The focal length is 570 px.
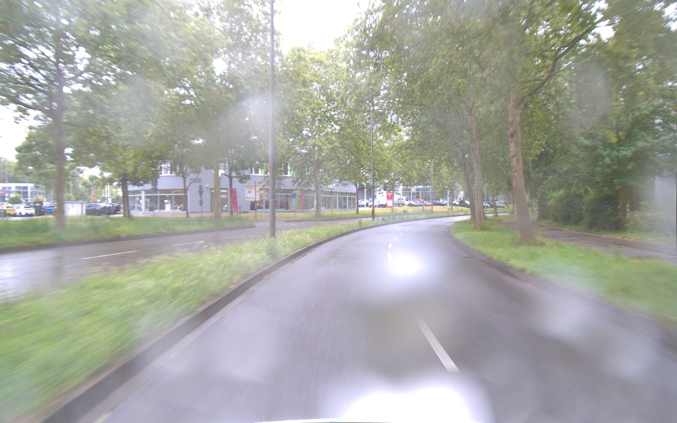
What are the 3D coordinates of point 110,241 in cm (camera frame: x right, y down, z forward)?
(-955, 133, 2331)

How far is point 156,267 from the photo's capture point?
32.8ft

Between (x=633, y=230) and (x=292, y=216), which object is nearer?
(x=633, y=230)

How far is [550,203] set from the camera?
4898cm

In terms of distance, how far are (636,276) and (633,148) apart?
20.1 metres

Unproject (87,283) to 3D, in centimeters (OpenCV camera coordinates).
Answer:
(-397, 112, 882)

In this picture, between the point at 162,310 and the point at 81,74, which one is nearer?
the point at 162,310

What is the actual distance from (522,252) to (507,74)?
5.71 meters

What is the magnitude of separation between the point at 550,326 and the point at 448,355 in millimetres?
2515

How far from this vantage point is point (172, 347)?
20.4ft

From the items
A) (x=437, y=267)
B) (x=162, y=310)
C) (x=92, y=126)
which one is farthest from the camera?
(x=92, y=126)

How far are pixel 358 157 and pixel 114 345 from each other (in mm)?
66617

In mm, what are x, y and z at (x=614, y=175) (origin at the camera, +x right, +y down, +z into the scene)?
(14452, -1685, 30478)

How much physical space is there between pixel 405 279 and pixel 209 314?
20.8 ft

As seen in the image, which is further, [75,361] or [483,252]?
[483,252]

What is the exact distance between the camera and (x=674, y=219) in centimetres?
2524

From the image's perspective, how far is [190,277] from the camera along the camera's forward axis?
30.9 ft

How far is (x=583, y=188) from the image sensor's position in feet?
127

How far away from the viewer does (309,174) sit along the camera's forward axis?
229 ft

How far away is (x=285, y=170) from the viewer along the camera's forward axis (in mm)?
65194

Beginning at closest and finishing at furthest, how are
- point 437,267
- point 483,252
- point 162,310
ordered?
1. point 162,310
2. point 437,267
3. point 483,252

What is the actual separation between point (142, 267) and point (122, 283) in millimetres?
1460

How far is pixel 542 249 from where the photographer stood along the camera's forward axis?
770 inches
